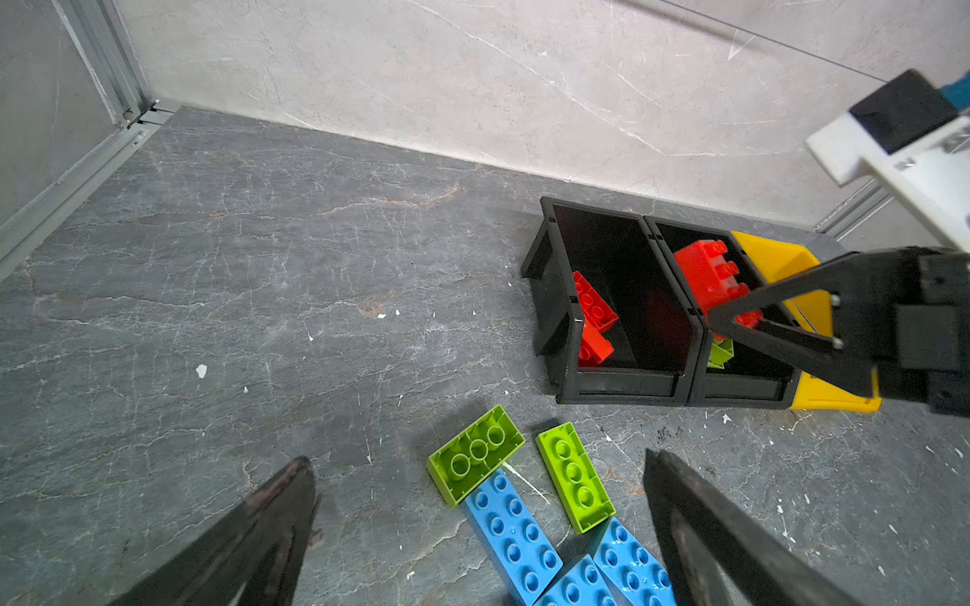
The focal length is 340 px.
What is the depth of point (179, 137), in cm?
38.1
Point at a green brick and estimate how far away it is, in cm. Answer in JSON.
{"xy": [480, 449], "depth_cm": 24.2}
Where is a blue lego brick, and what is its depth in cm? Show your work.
Pixel: (523, 556)
Opposite edges: (488, 554), (536, 523)
Apparent size = sqrt((536 - 488)**2 + (554 - 523)**2) = 57 px
True size ~ 3.4 cm
Depth = focal length * true size / apparent size = 340 * 3.4 / 57 = 20.3 cm
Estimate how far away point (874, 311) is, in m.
0.17
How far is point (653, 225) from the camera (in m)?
0.36
